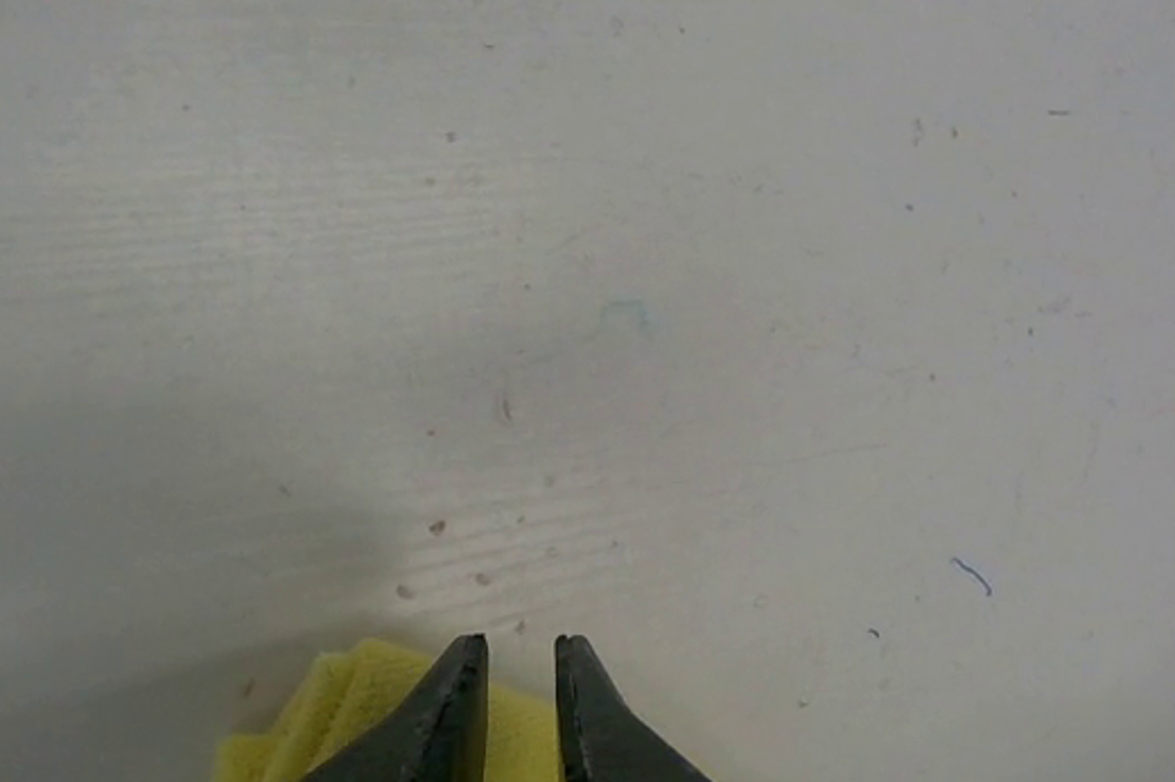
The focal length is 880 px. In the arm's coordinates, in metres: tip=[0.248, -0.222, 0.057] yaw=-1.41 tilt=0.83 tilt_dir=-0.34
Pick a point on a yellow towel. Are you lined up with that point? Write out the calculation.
Yellow towel: at (355, 685)
Spot straight below the gripper: (427, 585)
Offset right in the picture ≈ -0.019 m
Offset up in the picture ≈ -0.016 m
Picture right, in the arm's axes = (cos(yaw), sin(yaw)) = (cos(-1.41), sin(-1.41)) = (0.160, -0.987)
Picture up, in the arm's axes = (-sin(yaw), cos(yaw)) = (0.987, 0.160)
Move = offset right · picture right + offset up · picture up = -0.019 · (0.160, -0.987) + (-0.016) · (0.987, 0.160) = (-0.019, 0.016) m
New position = tip + move = (0.248, -0.222) + (-0.019, 0.016) = (0.229, -0.206) m
Length of the move = √((-0.019)² + 0.016²) = 0.025 m
Lined up (within 0.02 m)? 0.025 ≥ 0.02, so no
